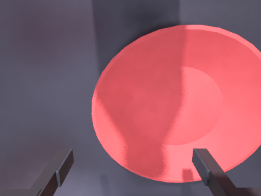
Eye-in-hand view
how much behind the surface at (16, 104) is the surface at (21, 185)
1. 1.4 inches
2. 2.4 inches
2
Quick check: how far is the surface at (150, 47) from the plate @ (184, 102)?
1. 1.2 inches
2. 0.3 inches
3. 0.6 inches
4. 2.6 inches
4
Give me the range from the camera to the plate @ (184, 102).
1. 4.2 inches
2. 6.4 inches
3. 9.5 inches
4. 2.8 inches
2
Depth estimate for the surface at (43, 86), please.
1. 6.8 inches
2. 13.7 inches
1
